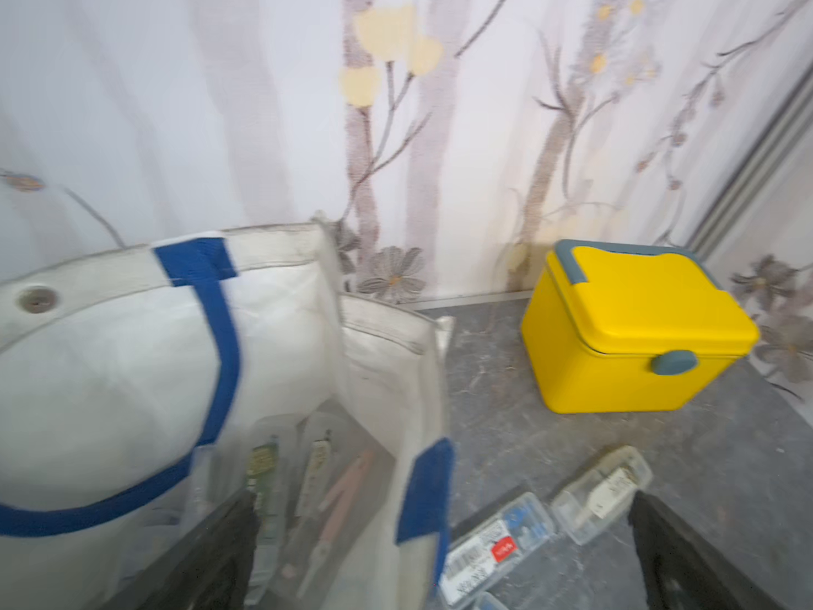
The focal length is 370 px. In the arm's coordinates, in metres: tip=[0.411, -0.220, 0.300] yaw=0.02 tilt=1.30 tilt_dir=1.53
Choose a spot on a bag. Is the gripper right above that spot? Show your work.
Bag: at (69, 370)
Going straight down, the gripper lands at: (406, 584)
Error right in the picture: about -0.200 m
Error up in the picture: about 0.098 m
Picture right, in the arm's axes = (cos(yaw), sin(yaw)) = (cos(0.02), sin(0.02)) = (1.000, 0.020)
Picture up, in the arm's axes = (-sin(yaw), cos(yaw)) = (-0.020, 1.000)
Move = error right * picture right + error up * picture up = -0.200 * (1.000, 0.020) + 0.098 * (-0.020, 1.000) = (-0.202, 0.094) m
New position = tip + move = (0.411, -0.220) + (-0.202, 0.094) = (0.209, -0.126) m
Length of the move = sqrt((-0.202)^2 + 0.094^2) = 0.223 m
Lined up (within 0.02 m)? 0.223 >= 0.02, so no
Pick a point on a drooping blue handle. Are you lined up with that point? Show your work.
Drooping blue handle: at (198, 265)
Going straight down, the gripper lands at: (406, 584)
Error right in the picture: about -0.142 m
Error up in the picture: about 0.149 m
Picture right, in the arm's axes = (cos(yaw), sin(yaw)) = (cos(0.02), sin(0.02)) = (1.000, 0.020)
Picture up, in the arm's axes = (-sin(yaw), cos(yaw)) = (-0.020, 1.000)
Move = error right * picture right + error up * picture up = -0.142 * (1.000, 0.020) + 0.149 * (-0.020, 1.000) = (-0.145, 0.146) m
New position = tip + move = (0.411, -0.220) + (-0.145, 0.146) = (0.266, -0.074) m
Length of the move = sqrt((-0.145)^2 + 0.146^2) = 0.206 m
Lined up (within 0.02 m)? 0.206 >= 0.02, so no
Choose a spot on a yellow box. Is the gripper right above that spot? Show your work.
Yellow box: at (635, 328)
Going straight down, the gripper lands at: (406, 584)
Error right in the picture: about 0.219 m
Error up in the picture: about 0.214 m
Picture right, in the arm's axes = (cos(yaw), sin(yaw)) = (cos(0.02), sin(0.02)) = (1.000, 0.020)
Picture up, in the arm's axes = (-sin(yaw), cos(yaw)) = (-0.020, 1.000)
Move = error right * picture right + error up * picture up = 0.219 * (1.000, 0.020) + 0.214 * (-0.020, 1.000) = (0.215, 0.218) m
New position = tip + move = (0.411, -0.220) + (0.215, 0.218) = (0.626, -0.002) m
Length of the move = sqrt(0.215^2 + 0.218^2) = 0.306 m
Lined up (within 0.02 m)? 0.306 >= 0.02, so no
